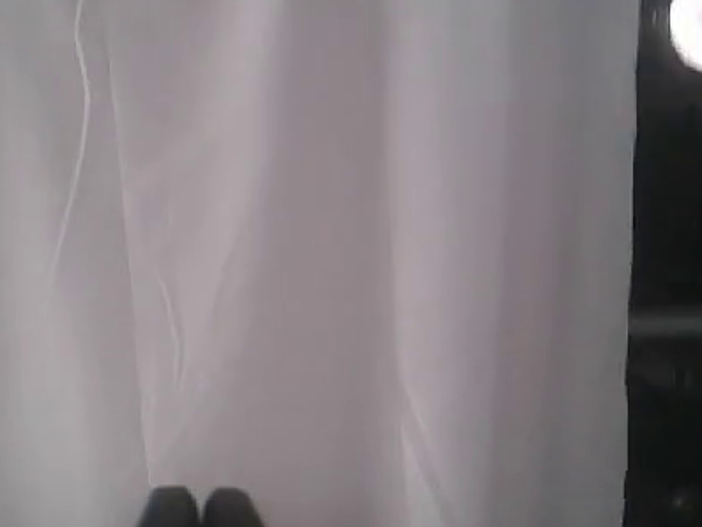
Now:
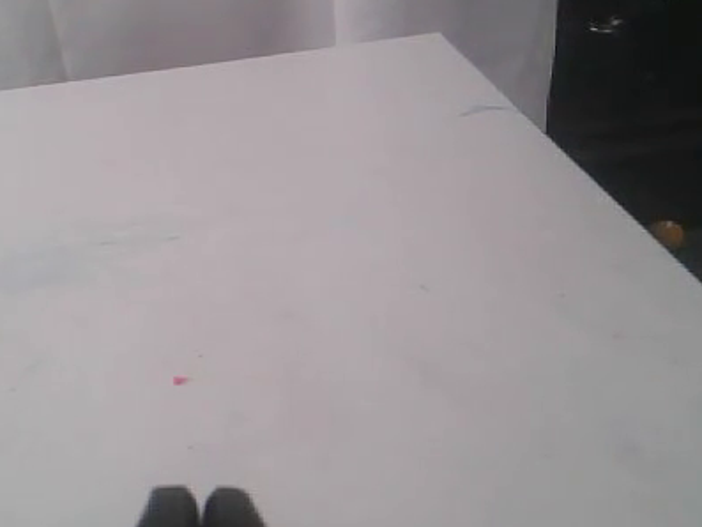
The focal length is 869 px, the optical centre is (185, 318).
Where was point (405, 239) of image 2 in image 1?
out of view
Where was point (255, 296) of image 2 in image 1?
out of view
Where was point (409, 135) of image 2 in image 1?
out of view
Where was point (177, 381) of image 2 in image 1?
out of view
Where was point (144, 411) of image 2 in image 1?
out of view
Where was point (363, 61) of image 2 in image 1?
out of view
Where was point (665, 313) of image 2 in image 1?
out of view
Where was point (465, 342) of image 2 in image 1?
out of view
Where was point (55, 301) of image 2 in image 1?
out of view
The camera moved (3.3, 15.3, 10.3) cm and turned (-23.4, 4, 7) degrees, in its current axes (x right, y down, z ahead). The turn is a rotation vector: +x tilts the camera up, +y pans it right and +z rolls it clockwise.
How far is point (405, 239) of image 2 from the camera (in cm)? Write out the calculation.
In image 1: out of view, so can't triangulate
Depth ~ 47.7 cm
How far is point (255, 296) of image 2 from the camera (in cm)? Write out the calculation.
In image 1: out of view, so can't triangulate
Depth ~ 44.9 cm
